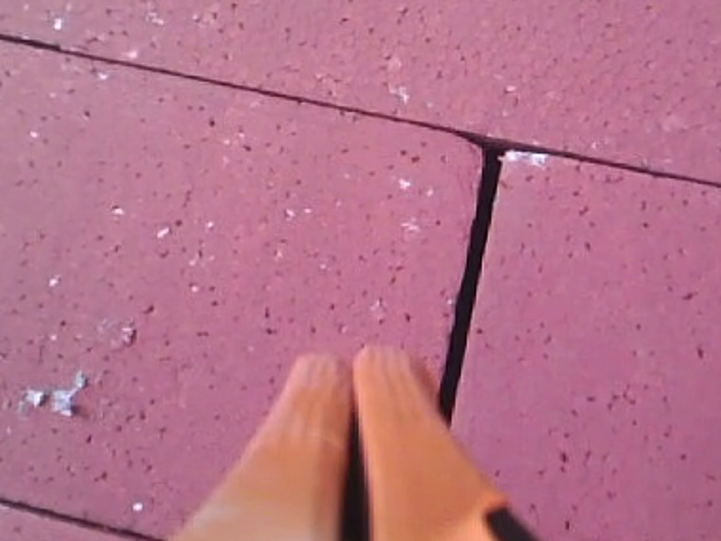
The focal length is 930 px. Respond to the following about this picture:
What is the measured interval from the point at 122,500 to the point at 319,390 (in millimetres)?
159

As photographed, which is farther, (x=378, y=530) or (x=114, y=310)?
(x=114, y=310)

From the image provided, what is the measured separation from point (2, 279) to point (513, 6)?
155mm

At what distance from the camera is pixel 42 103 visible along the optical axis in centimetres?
25.5

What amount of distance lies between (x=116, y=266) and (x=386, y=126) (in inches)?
3.18

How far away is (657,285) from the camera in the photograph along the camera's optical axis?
0.241 m

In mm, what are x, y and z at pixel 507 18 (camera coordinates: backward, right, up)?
(-247, 40, 68)

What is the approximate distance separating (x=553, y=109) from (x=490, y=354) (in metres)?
0.066

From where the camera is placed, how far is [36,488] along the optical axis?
0.818 feet

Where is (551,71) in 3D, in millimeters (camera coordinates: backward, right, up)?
(-246, 51, 53)

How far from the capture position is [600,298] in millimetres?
243

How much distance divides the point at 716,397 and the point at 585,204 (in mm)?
57

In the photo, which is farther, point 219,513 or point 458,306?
point 458,306

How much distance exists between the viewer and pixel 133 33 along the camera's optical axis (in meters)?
0.254

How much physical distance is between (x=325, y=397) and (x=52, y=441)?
168 mm

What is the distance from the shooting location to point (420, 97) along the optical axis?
0.249 meters

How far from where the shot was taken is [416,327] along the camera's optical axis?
0.812 ft

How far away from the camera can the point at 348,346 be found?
0.809 ft

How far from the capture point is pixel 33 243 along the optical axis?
0.252 m

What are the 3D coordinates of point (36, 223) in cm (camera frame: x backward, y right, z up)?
(-25.2, -8.7, 1.3)

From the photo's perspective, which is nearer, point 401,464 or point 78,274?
point 401,464
